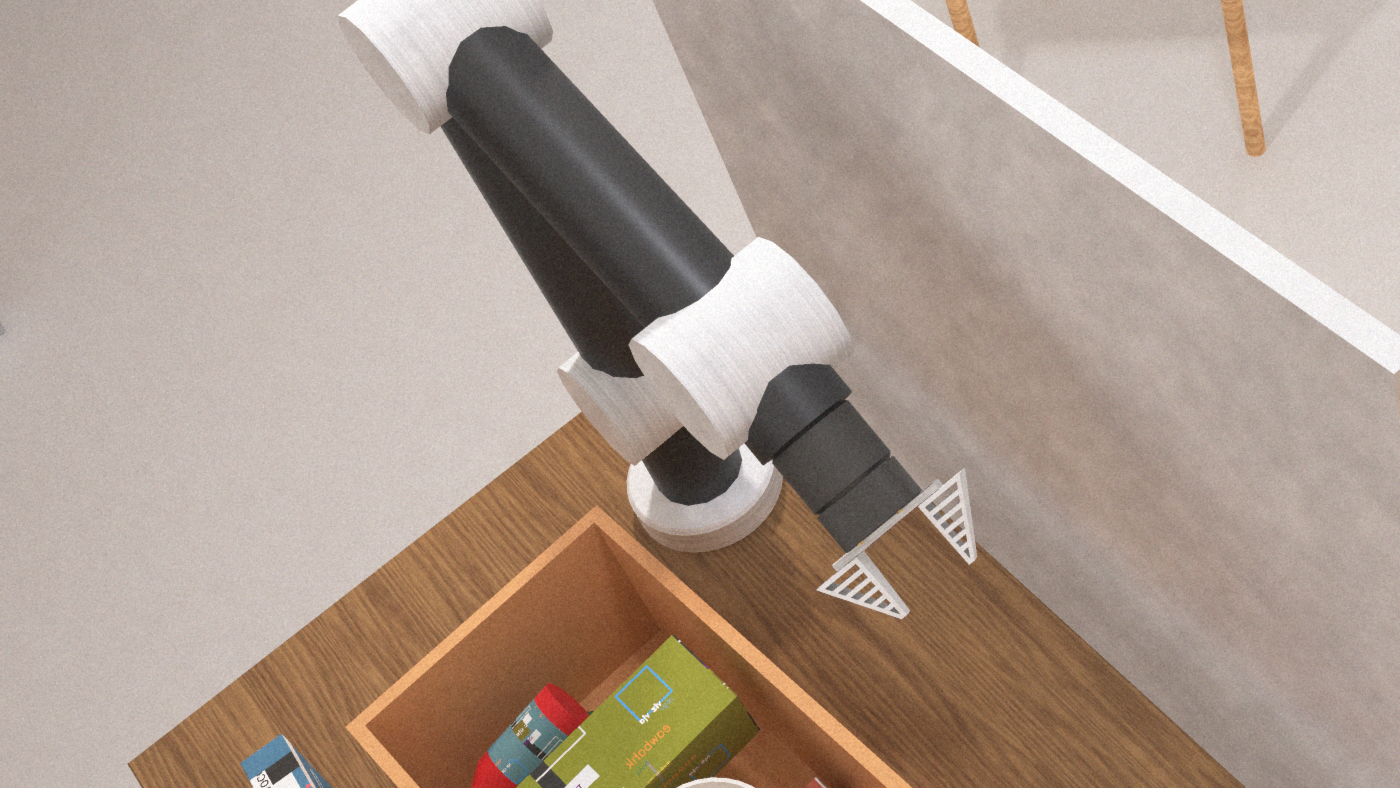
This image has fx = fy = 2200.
What distance is point column 579, row 369 from the camera at? A rough figure will do. Say it as you would aloud.
One hundred seventy-seven centimetres.
What's the camera depth reading for point column 1292, row 149? A rough figure will do. Say it as you would aloud.
Three hundred seventeen centimetres.
Point column 505, row 736 further away than point column 582, row 249?
Yes.
